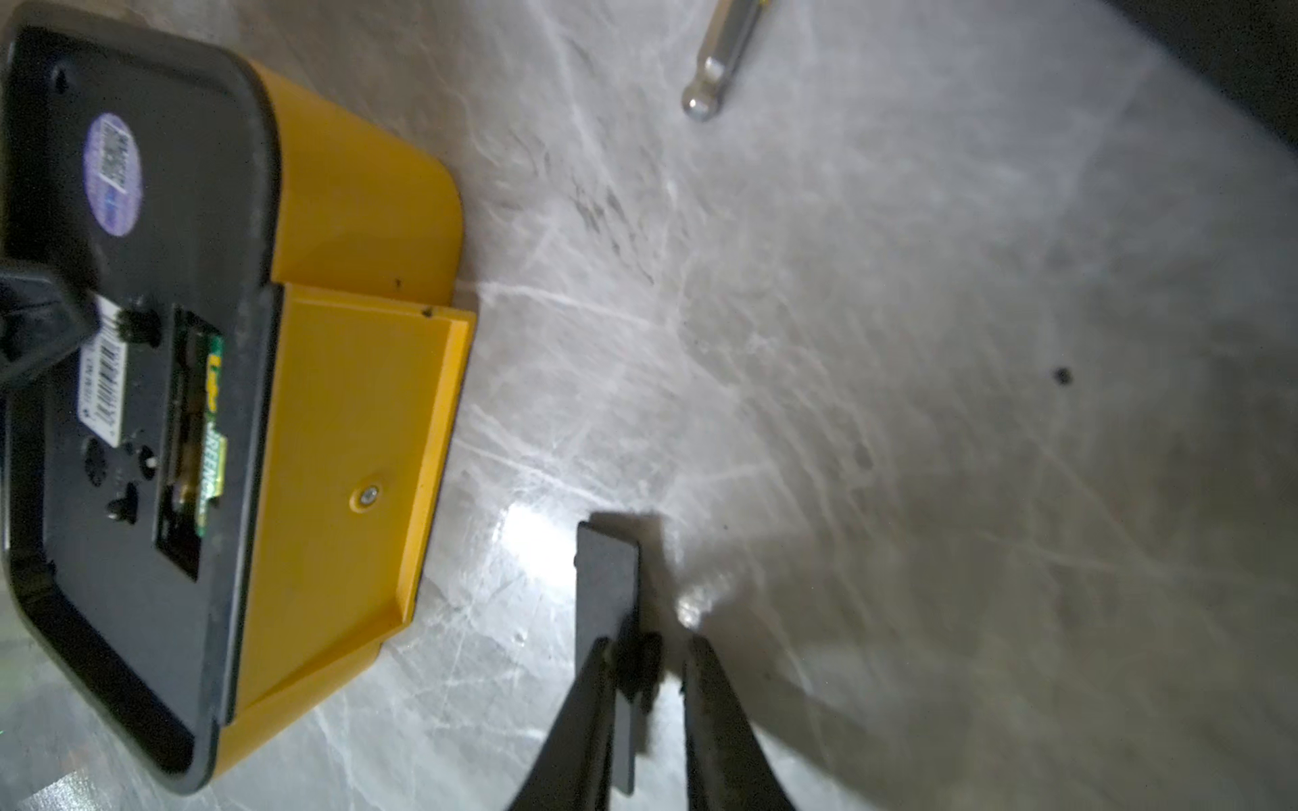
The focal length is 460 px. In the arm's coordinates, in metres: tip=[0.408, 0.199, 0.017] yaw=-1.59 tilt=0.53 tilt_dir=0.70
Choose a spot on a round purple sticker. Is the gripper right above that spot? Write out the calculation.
Round purple sticker: at (110, 156)
Where the gripper would land: (654, 655)
Error right in the image ≈ -0.110 m
Error up in the image ≈ 0.098 m
Image right, in the arm's axes = (cos(yaw), sin(yaw)) = (cos(-1.59), sin(-1.59)) = (-0.019, -1.000)
Image up, in the arm's axes = (-sin(yaw), cos(yaw)) = (1.000, -0.019)
Move = error right × image right + error up × image up = -0.110 × (-0.019, -1.000) + 0.098 × (1.000, -0.019) = (0.100, 0.108) m
Goal = tip + move = (0.408, 0.199) + (0.100, 0.108) = (0.508, 0.307) m
Distance to move = √(0.100² + 0.108²) = 0.147 m
Lined up (within 0.02 m)? 0.147 ≥ 0.02, so no
